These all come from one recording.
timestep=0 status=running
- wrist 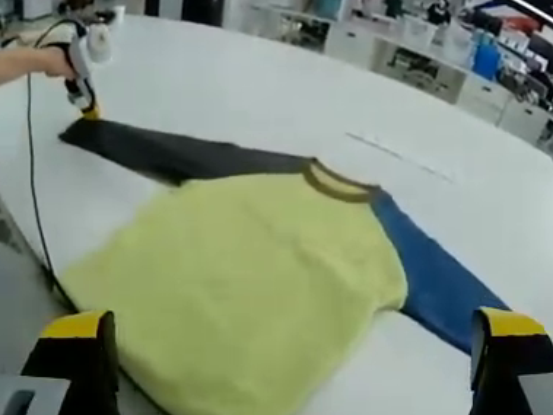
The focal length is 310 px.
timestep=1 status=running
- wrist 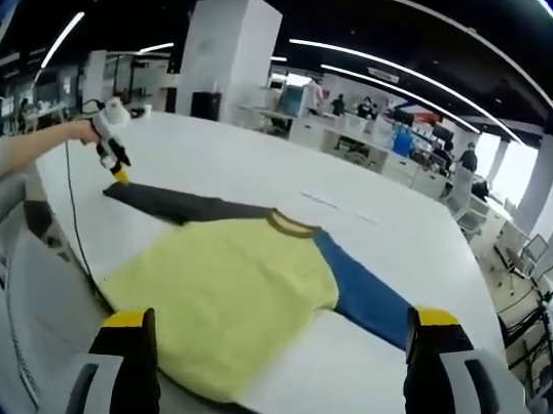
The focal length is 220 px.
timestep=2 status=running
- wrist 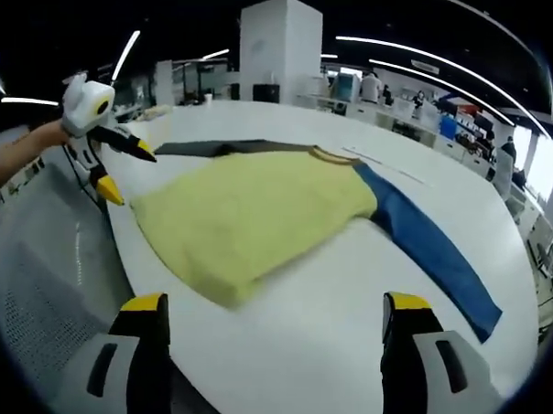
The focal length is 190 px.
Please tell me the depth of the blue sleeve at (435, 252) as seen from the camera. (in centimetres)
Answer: approximately 20.8 centimeters
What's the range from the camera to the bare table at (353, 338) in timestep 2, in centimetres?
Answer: approximately 13.4 centimeters
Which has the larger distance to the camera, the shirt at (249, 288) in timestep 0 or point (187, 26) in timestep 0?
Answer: point (187, 26) in timestep 0
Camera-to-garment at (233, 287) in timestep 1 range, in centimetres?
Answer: approximately 32.5 centimeters
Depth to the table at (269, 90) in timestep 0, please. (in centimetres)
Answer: approximately 75.5 centimeters
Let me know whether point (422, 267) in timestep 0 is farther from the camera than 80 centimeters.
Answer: no
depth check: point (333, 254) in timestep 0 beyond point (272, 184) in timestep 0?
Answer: no
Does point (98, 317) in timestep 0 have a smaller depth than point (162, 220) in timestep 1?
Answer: yes
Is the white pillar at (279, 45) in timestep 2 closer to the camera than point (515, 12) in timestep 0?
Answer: yes
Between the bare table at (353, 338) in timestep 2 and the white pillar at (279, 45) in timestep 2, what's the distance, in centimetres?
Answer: approximately 323.5 centimeters
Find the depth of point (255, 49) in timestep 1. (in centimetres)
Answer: approximately 259.5 centimeters
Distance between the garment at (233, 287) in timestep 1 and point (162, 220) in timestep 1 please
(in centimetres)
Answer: approximately 23.0 centimeters
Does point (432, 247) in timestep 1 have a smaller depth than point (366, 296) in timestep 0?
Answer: no
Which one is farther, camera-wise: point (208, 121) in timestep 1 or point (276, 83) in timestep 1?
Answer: point (276, 83) in timestep 1
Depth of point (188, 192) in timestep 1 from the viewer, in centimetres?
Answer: approximately 55.3 centimeters
